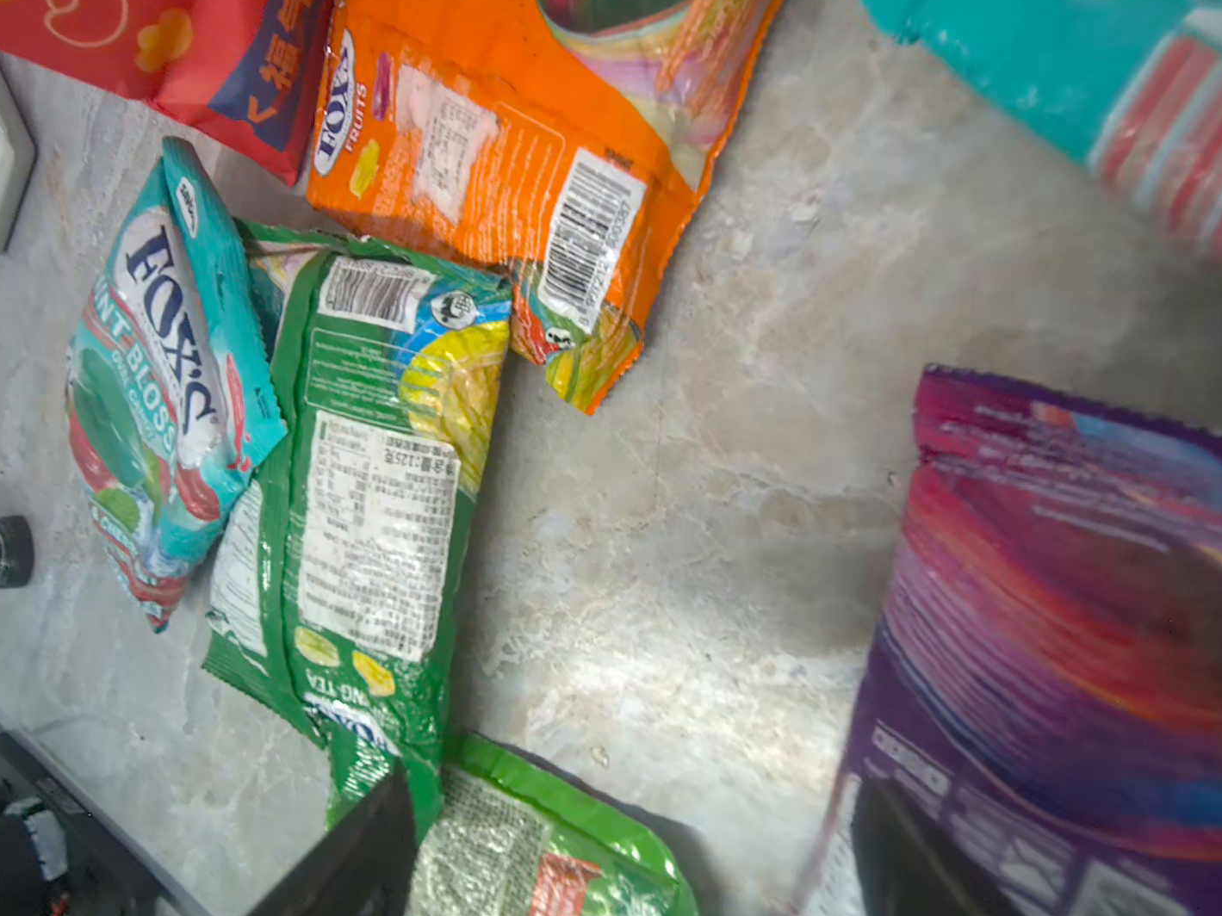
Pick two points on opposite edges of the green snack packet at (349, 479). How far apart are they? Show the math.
Actual size ≈ 15.4 cm
Endpoints: (316, 742), (380, 242)
Size in the image = √((380 - 316)² + (742 - 242)²) = 504 px
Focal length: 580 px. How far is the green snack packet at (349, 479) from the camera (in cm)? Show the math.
Distance = focal length · actual size / size in the image = 580 · 15.4 / 504 = 17.7 cm
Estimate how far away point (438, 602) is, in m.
0.16
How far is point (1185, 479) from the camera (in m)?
0.10
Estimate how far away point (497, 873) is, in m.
0.18
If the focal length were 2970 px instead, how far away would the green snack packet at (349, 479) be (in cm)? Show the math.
Distance = focal length · actual size / size in the image = 2970 · 15.4 / 504 = 90.8 cm
